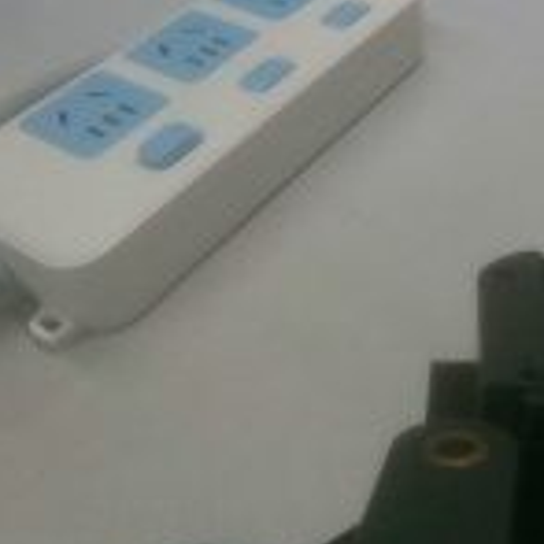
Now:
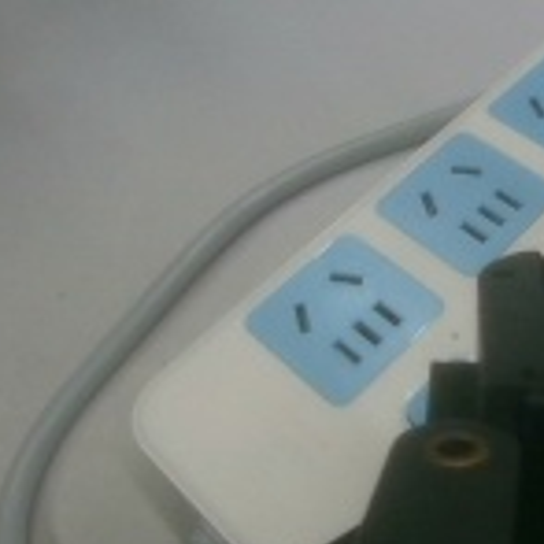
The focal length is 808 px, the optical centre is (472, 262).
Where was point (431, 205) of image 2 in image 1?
[165, 50]
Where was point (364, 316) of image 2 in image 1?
[109, 112]
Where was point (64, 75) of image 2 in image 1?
out of view
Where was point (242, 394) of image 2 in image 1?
[14, 162]
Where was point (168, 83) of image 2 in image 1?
out of view
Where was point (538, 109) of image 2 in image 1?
out of view
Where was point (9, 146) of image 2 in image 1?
out of view
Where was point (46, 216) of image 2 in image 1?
out of view
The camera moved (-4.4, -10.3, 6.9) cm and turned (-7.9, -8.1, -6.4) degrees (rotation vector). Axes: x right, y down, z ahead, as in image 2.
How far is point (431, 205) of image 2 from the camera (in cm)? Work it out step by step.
Same point in image 1: (165, 50)
Lens distortion: small
With the camera's turn undone = (165, 50) rotated by (7.9, 8.1, 6.4) degrees = (310, -90)
Parallax in y = -90 - 205 = -295 px
Pixels from centre = -90 - 262 = -352 px
Depth = (focal length * move down - pixels from centre * move ahead) / parallax = (808 * (-10.3) - (-352) * 6.9) / (-295) = (-8322.4 - (-2428.8)) / (-295) = -5893.6 / (-295) = 20.0 cm
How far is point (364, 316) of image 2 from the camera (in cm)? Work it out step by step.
Same point in image 1: (109, 112)
Lens distortion: small
With the camera's turn undone = (109, 112) rotated by (7.9, 8.1, 6.4) degrees = (252, -30)
Parallax in y = -30 - 316 = -346 px
Pixels from centre = -30 - 262 = -292 px
Depth = (focal length * move down - pixels from centre * move ahead) / parallax = (808 * (-10.3) - (-292) * 6.9) / (-346) = (-8322.4 - (-2014.8)) / (-346) = -6307.6 / (-346) = 18.2 cm
